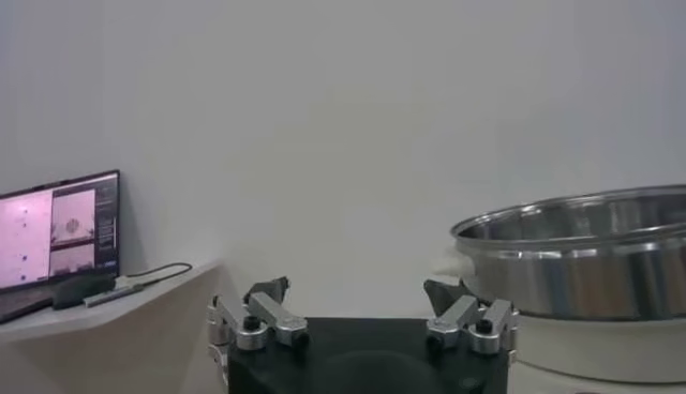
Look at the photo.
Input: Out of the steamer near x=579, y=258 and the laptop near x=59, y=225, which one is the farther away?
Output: That would be the laptop.
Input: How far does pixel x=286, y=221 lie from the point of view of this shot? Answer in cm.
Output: Maybe 79.4 cm.
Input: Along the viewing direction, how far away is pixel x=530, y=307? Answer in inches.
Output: Approximately 13.3 in.
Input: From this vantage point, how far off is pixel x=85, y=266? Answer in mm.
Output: Roughly 796 mm from the viewpoint.
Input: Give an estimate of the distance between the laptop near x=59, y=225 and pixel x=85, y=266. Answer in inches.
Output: About 5.2 in.
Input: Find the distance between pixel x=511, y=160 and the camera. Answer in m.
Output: 0.715 m from the camera.
